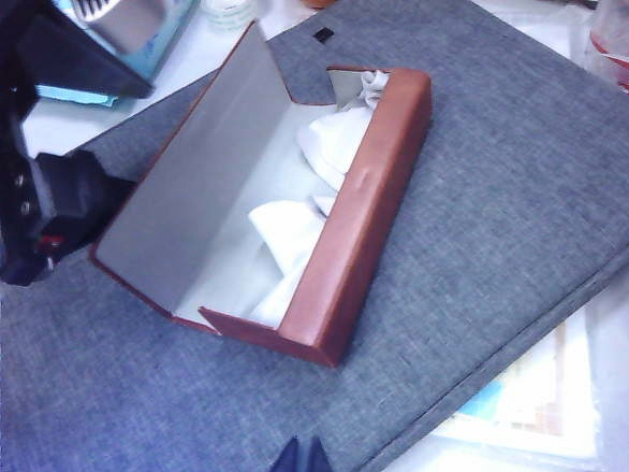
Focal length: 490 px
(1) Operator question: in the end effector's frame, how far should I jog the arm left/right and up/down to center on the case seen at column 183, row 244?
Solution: 7.9cm to the left and 4.4cm down
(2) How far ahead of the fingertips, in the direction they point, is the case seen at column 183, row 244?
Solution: 15.3cm
